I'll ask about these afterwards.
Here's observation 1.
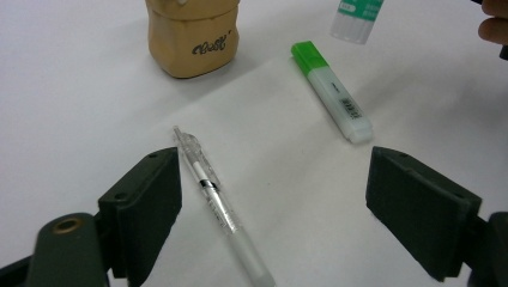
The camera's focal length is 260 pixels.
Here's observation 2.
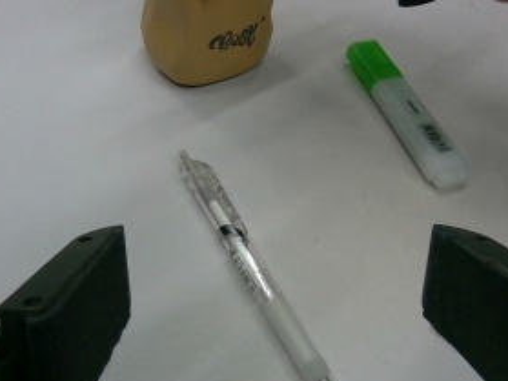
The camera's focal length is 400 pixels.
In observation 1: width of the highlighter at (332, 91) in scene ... 2.3 cm
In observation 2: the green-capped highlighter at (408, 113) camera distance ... 23.9 cm
